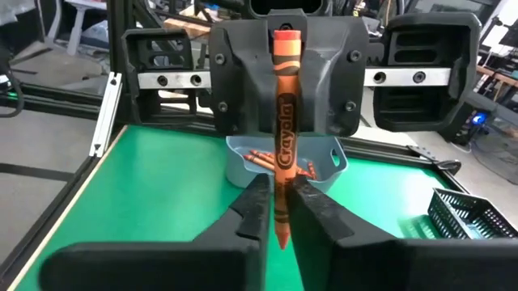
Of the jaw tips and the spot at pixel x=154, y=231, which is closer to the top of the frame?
The jaw tips.
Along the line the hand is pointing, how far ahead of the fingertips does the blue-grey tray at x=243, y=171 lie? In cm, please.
Approx. 27.4 cm.
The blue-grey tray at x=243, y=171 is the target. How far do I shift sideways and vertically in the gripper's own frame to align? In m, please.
0.033 m to the left, 0.130 m down.
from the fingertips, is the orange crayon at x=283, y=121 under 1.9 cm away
No.
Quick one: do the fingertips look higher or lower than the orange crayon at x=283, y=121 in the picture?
Lower.
